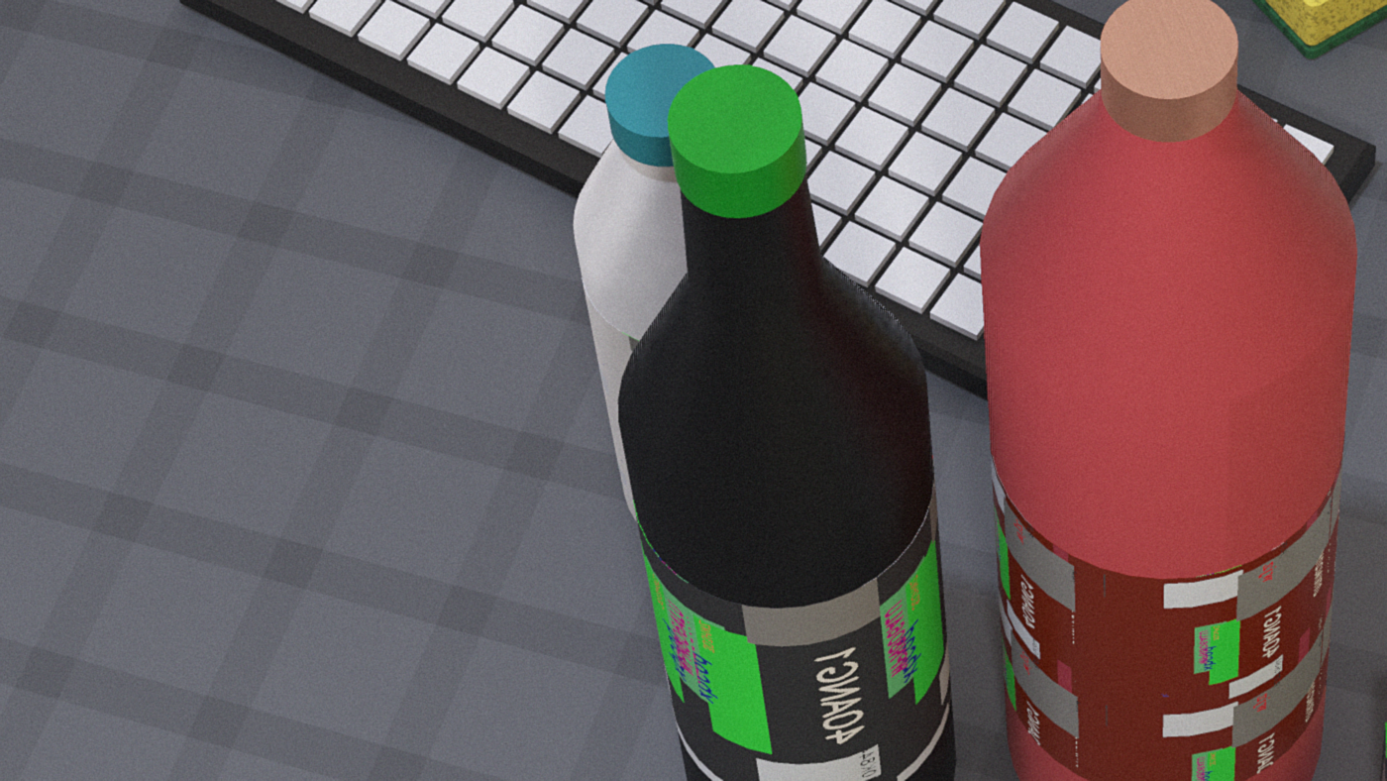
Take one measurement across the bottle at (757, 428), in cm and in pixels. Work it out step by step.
Actual size ≈ 7.4 cm
Opposite edges: (623, 440), (929, 415)
Size in the image = √((929 - 623)² + (440 - 415)²) = 307 px
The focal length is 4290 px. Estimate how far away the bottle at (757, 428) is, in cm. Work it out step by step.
Distance from the camera = focal length · actual size / size in the image = 4290 · 7.4 / 307 = 103.4 cm
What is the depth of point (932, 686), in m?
1.131
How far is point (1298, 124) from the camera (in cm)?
128.8
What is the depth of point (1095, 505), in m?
1.025
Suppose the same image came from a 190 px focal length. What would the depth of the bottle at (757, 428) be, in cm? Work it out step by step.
Distance from the camera = focal length · actual size / size in the image = 190 · 7.4 / 307 = 4.6 cm
